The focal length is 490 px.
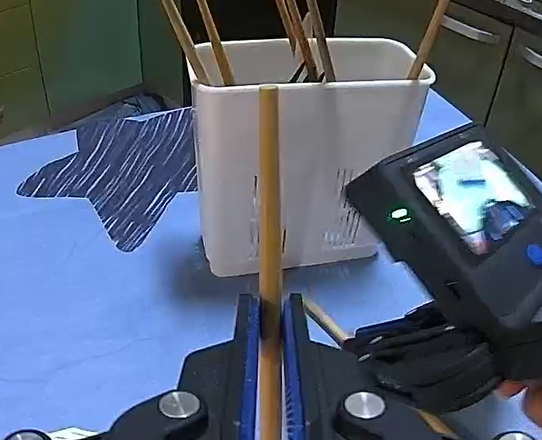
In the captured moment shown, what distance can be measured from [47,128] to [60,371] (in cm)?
156.9

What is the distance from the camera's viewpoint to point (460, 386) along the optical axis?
0.165 metres

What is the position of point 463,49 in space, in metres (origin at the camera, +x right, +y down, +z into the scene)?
(0.360, -0.314, 0.825)

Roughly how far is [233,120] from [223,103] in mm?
13

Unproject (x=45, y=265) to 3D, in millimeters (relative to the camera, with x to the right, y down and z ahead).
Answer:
(-174, 37, 352)

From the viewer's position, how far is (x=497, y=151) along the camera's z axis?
8.37 inches

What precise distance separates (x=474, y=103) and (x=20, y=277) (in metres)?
0.826

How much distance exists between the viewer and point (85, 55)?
5.165ft

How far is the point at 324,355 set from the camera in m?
0.099

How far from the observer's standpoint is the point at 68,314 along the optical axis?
32.2 centimetres

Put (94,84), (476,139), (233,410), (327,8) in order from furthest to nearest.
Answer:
(94,84), (327,8), (476,139), (233,410)

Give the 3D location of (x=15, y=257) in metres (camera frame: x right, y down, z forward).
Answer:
(-0.204, 0.033, 0.355)

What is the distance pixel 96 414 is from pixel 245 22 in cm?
116.8

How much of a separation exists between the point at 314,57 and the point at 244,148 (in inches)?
2.71

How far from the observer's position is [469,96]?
866 mm

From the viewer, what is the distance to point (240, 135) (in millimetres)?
266

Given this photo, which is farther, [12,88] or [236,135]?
[12,88]

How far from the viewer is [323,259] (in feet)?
1.194

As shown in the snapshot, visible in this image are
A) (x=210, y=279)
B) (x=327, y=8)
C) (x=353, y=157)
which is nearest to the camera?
(x=353, y=157)

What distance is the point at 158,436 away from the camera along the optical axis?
0.072 metres

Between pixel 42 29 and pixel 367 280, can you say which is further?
pixel 42 29

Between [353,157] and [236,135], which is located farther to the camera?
[353,157]
